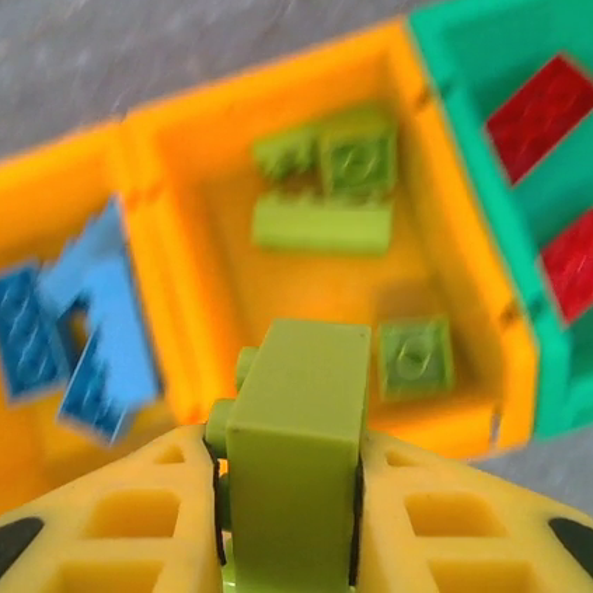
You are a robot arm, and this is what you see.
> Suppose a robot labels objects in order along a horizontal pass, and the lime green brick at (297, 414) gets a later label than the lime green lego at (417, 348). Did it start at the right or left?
right
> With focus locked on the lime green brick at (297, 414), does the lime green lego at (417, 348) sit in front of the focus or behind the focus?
behind the focus
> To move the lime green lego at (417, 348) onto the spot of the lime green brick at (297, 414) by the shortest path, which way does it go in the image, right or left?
left
